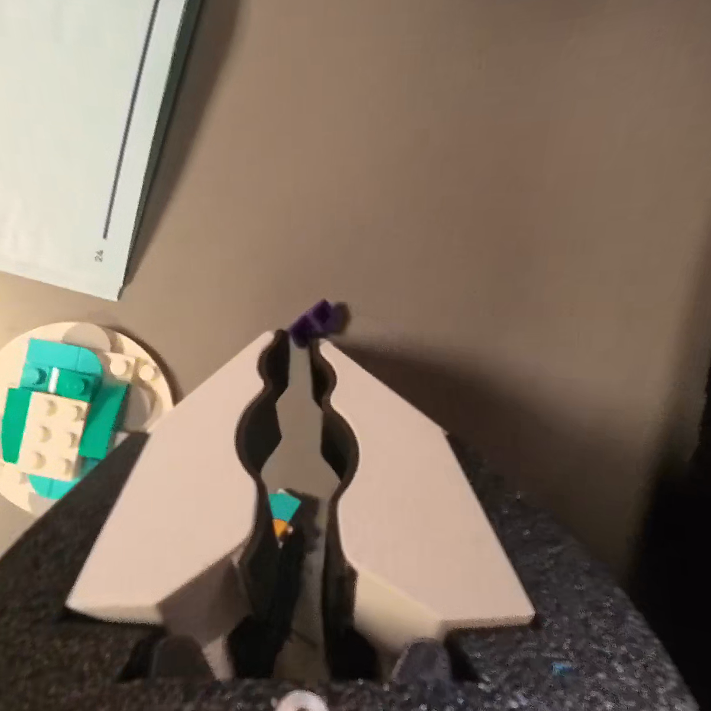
(1) Is the spot at pixel column 209, row 622 farther from the camera than the spot at pixel column 670, row 467, or is it the other way around?
Solution: The spot at pixel column 670, row 467
(2) Is the spot at pixel column 603, row 532 farther from the camera than the spot at pixel column 80, row 184, or is it the other way around?
Solution: The spot at pixel column 603, row 532
(3) Is the spot at pixel column 63, row 617 farther from the camera than the spot at pixel column 529, row 84, or is it the other way around?
Solution: The spot at pixel column 529, row 84
(4) I need to know if the spot at pixel column 669, row 190 is closer than 30 centimetres to the camera. Write 1 for yes and 0 for no.
Solution: 1
(5) How far is the spot at pixel column 669, row 190 to the spot at pixel column 670, row 467 in cm? No need to be exact.
Solution: 10 centimetres
